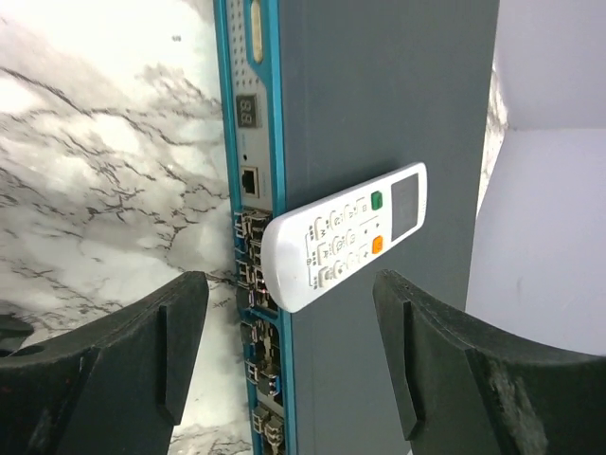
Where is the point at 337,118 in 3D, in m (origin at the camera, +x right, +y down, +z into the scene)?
(0.017, -0.060, 0.202)

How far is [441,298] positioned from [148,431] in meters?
0.328

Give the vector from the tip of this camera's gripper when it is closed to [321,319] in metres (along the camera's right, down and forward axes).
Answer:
(0.016, 0.035, 0.075)

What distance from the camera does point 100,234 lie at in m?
0.163

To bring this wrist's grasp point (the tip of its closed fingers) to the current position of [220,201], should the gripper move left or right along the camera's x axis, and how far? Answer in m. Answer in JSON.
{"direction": "left", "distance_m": 0.041}

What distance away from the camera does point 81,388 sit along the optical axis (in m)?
0.065

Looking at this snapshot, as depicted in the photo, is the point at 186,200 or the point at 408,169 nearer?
the point at 186,200

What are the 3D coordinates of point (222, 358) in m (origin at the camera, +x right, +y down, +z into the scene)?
(-0.051, 0.080, 0.229)

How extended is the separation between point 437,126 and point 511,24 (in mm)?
269

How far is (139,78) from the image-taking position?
0.537 ft

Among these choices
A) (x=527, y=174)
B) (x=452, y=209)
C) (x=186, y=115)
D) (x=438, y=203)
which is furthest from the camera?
(x=527, y=174)

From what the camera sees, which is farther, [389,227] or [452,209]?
[452,209]

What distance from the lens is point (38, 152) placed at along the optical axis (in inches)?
5.55

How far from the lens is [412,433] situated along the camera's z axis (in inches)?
3.92

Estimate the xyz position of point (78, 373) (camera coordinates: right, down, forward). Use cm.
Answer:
(-4.0, 2.5, 6.4)

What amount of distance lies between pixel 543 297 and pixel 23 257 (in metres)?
0.555

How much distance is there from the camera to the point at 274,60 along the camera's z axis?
16.3cm

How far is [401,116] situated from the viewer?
249 mm

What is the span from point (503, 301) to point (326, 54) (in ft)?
1.514

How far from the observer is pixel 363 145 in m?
0.223

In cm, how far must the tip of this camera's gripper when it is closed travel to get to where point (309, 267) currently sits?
2.4

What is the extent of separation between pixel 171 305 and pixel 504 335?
8.6 centimetres

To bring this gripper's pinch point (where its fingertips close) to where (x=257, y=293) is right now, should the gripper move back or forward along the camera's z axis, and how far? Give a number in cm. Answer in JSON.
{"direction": "forward", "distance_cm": 6.1}

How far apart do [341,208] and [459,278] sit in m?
0.269

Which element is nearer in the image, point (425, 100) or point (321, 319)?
point (321, 319)

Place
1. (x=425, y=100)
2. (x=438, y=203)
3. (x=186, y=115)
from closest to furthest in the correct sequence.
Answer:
(x=186, y=115) < (x=425, y=100) < (x=438, y=203)

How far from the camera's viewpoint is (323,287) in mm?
181
